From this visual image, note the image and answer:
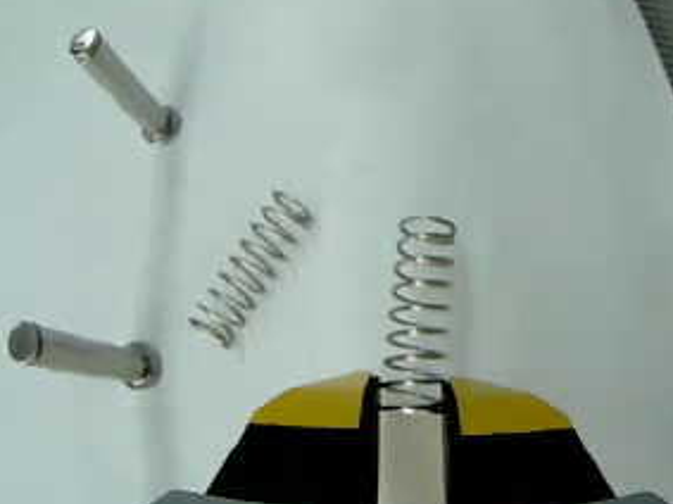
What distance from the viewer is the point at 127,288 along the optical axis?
17.6 centimetres

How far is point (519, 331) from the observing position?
0.469 ft

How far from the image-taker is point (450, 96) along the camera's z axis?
17.0 cm

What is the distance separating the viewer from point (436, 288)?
0.499ft

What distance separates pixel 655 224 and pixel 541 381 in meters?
0.063

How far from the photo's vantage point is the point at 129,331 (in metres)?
0.171

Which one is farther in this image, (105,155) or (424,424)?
(105,155)

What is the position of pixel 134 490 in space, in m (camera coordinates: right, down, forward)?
(-0.072, 0.086, 0.154)

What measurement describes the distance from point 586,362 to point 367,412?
0.076 m

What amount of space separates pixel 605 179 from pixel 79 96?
0.748 ft

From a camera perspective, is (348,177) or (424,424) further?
(348,177)

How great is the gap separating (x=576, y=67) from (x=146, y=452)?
207 mm

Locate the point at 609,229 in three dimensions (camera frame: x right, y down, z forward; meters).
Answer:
(0.086, -0.005, 0.144)

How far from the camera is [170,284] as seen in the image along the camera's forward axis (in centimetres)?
17.3

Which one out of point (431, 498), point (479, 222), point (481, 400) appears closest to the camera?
point (481, 400)

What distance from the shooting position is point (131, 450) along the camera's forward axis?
0.158m

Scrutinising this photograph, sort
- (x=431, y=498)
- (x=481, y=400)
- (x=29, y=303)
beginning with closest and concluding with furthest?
(x=481, y=400)
(x=431, y=498)
(x=29, y=303)

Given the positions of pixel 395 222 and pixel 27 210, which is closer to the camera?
pixel 395 222

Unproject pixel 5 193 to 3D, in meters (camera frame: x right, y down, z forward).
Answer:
(-0.162, -0.020, 0.207)

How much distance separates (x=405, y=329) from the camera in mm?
150

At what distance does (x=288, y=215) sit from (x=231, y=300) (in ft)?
0.113

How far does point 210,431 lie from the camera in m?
0.155

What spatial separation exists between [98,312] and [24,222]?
65 mm
